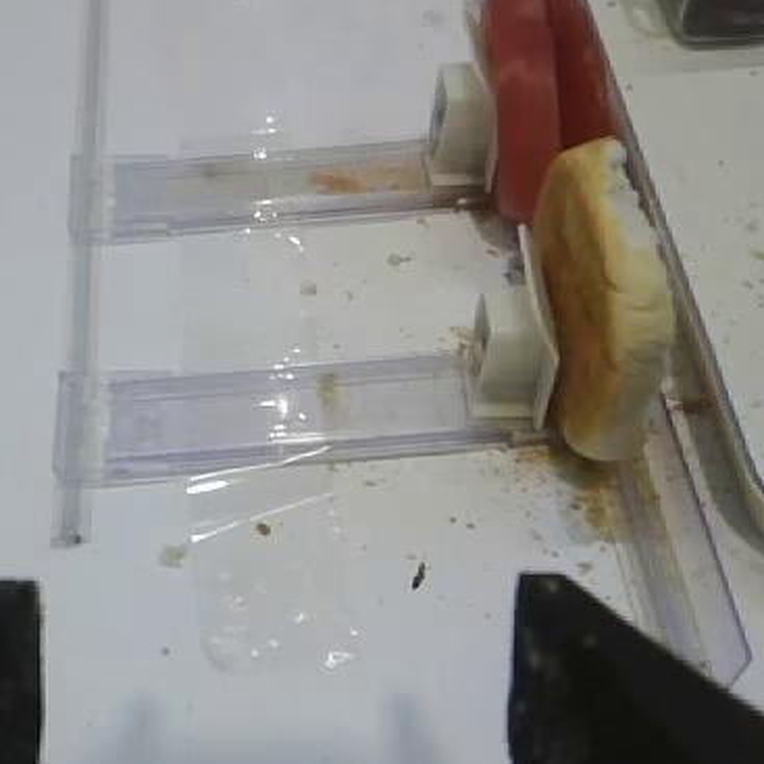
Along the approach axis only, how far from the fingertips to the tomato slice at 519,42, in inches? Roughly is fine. ~9 inches
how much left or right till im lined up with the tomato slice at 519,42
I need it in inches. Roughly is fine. right by 3 inches
